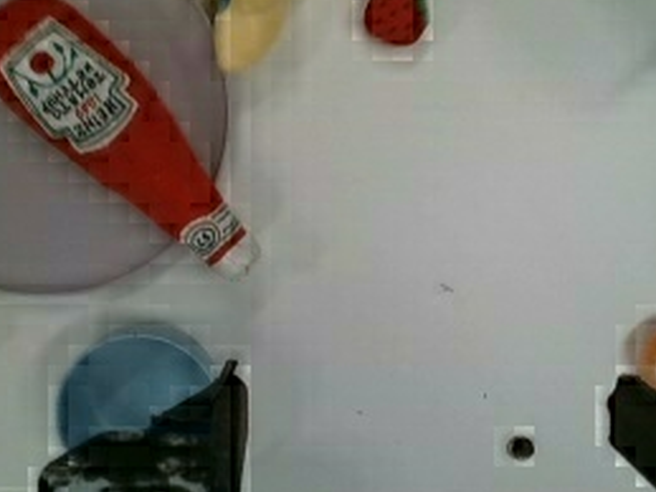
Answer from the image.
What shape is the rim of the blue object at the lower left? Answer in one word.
Round
Where along the depth axis is the spot at pixel (x=277, y=287), counting from the camera (millimetres)? Return JSON.
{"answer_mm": 527}
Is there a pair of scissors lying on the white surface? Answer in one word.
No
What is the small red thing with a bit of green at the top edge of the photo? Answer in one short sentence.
It looks like a strawberry.
If you stretched a string from the ketchup @ (x=105, y=125) straight to the white table @ (x=431, y=211), how long would it be (millimetres)? Return JSON.
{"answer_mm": 227}
